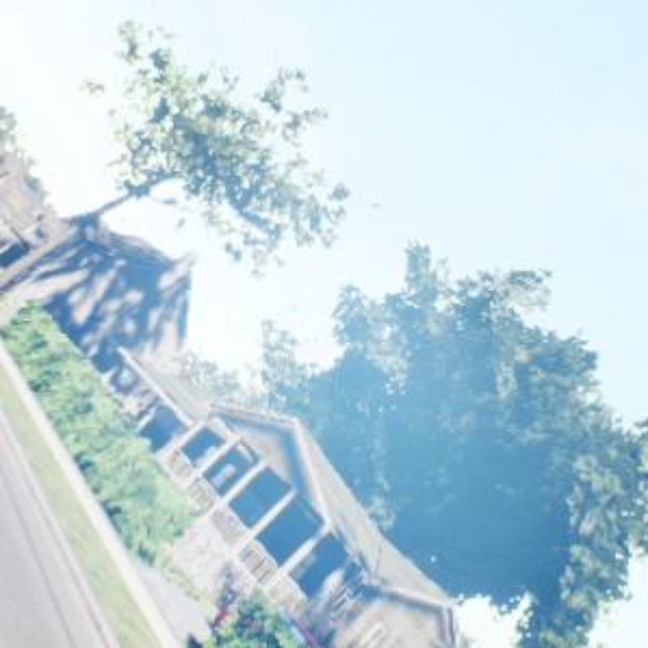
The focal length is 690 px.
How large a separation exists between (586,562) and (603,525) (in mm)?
3119

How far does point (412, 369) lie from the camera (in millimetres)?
67348

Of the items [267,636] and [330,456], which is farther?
[330,456]

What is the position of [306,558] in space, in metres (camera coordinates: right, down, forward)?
(-0.95, 14.84, 44.46)

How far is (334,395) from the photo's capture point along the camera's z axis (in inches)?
2800

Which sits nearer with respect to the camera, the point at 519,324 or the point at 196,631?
the point at 196,631

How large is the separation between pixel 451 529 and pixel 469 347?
1937 cm

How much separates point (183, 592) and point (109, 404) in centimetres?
578

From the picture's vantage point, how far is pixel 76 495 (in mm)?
16208

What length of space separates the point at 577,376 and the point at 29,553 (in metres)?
58.0

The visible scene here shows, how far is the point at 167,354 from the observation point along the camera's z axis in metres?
57.3

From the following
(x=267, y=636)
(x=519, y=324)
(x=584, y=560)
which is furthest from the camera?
(x=519, y=324)

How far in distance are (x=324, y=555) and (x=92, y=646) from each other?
23304 mm

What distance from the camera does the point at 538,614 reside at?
60.0m

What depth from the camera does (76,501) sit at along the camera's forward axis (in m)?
15.7

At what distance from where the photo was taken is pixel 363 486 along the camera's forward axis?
6271 centimetres

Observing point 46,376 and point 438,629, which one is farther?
point 438,629

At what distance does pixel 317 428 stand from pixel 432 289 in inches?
688

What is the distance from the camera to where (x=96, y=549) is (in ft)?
45.2

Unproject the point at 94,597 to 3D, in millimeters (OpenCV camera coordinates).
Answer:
(-3597, 4316, 11219)

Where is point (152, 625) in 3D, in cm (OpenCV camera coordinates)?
(-311, 555, 1304)

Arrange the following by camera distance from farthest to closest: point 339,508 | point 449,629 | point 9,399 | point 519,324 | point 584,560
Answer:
point 519,324, point 584,560, point 449,629, point 339,508, point 9,399

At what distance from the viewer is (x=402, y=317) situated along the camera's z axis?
72374 millimetres
